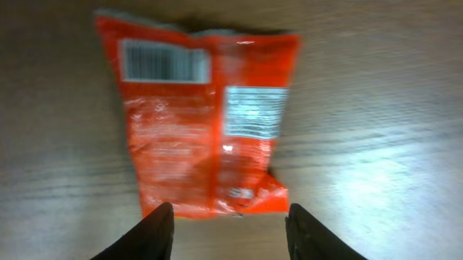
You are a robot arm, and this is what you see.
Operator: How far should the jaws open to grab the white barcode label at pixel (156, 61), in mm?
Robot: Approximately 22 millimetres
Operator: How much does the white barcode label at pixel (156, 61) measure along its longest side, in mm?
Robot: Approximately 52 millimetres
